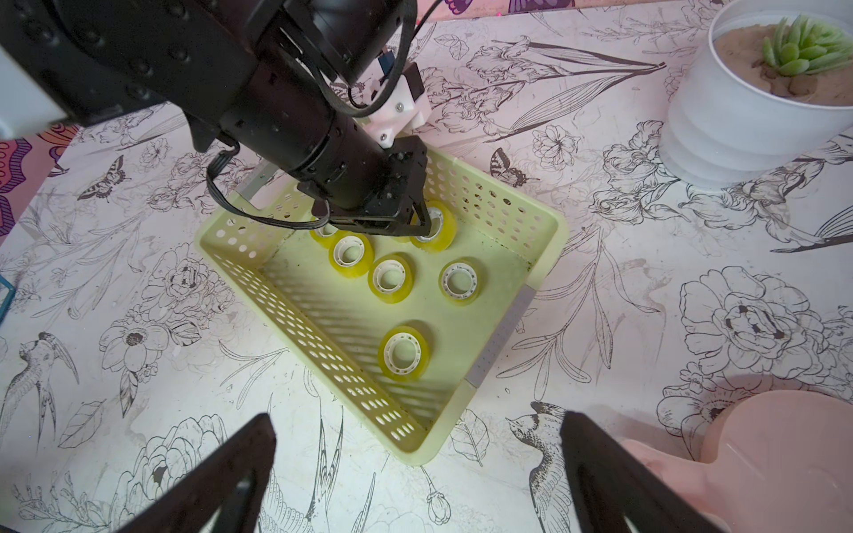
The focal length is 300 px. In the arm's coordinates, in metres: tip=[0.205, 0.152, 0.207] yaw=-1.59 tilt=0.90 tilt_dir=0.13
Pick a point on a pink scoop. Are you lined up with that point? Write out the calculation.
Pink scoop: at (771, 478)
Spot straight below the gripper: (451, 421)
Offset right in the image ≈ 0.229 m
Offset up in the image ≈ -0.035 m
Image right, in the arm's axes = (cos(yaw), sin(yaw)) = (cos(-1.59), sin(-1.59)) = (-0.019, -1.000)
Image up, in the arm's axes = (-sin(yaw), cos(yaw)) = (1.000, -0.019)
Move = offset right · image right + offset up · image up = 0.229 · (-0.019, -1.000) + (-0.035) · (1.000, -0.019) = (-0.039, -0.228) m
New position = tip + move = (0.205, 0.152) + (-0.039, -0.228) = (0.166, -0.076) m
Distance to move = √((-0.039)² + (-0.228)²) = 0.231 m
Lined up (within 0.02 m)? 0.231 ≥ 0.02, so no
